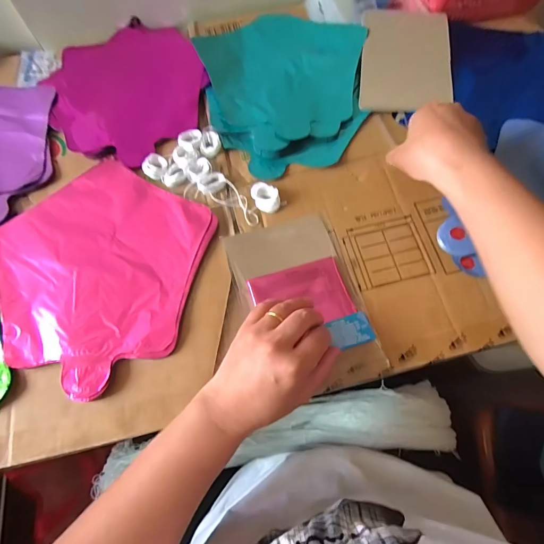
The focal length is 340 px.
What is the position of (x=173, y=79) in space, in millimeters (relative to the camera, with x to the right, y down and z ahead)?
(-142, -278, 488)

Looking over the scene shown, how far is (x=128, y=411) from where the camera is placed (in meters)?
0.315

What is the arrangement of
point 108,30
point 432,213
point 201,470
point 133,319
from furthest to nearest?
point 108,30 > point 432,213 > point 133,319 > point 201,470

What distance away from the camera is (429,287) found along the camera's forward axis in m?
0.355

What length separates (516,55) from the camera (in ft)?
1.530

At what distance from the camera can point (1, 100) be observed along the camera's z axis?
48.2cm

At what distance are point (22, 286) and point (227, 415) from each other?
0.883ft

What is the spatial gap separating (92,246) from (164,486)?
25.5 centimetres

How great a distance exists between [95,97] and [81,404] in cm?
41.0

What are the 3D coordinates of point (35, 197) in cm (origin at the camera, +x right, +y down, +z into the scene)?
(-29.2, -9.2, 41.7)

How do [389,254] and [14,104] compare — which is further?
[14,104]

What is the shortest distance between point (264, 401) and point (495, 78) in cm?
50.0

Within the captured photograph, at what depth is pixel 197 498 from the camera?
0.877 feet

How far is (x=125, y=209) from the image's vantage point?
39.5cm

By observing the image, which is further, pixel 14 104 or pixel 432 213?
pixel 14 104

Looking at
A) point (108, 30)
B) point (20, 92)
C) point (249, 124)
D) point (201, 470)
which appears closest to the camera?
point (201, 470)

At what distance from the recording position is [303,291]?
1.131ft

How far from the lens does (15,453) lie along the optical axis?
312 millimetres

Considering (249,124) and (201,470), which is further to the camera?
(249,124)

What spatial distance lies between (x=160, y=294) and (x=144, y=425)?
12.5 centimetres

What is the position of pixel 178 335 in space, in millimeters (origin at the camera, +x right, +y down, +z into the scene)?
(-94, 64, 339)

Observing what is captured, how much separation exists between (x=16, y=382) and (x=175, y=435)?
18.7cm

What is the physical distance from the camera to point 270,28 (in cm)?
52.0
